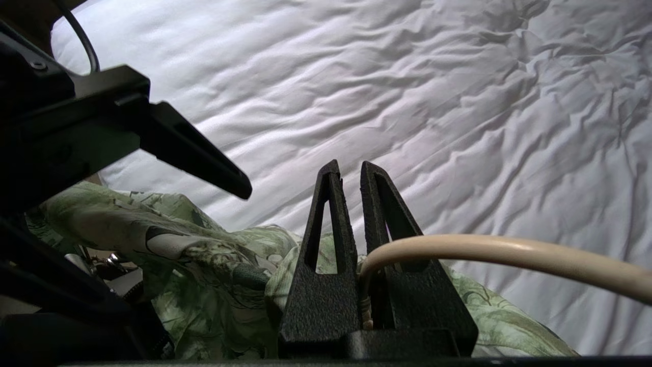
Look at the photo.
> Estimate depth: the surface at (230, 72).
Approximately 54.3 cm.
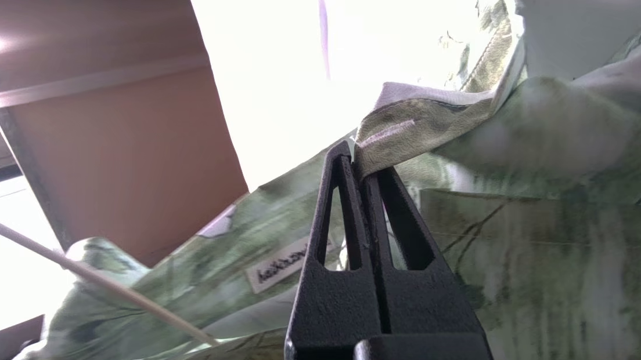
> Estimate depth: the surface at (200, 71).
Approximately 132.7 cm.
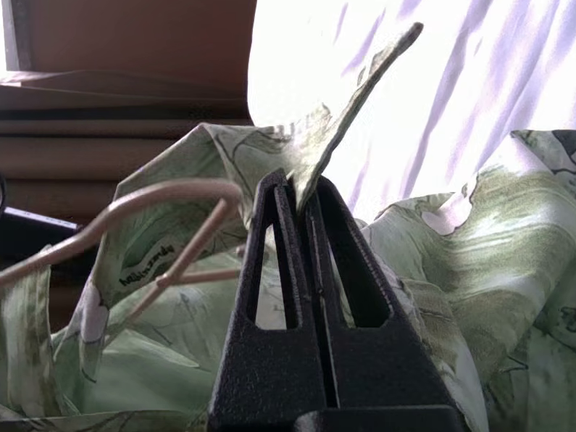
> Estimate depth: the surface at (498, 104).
Approximately 28.1 cm.
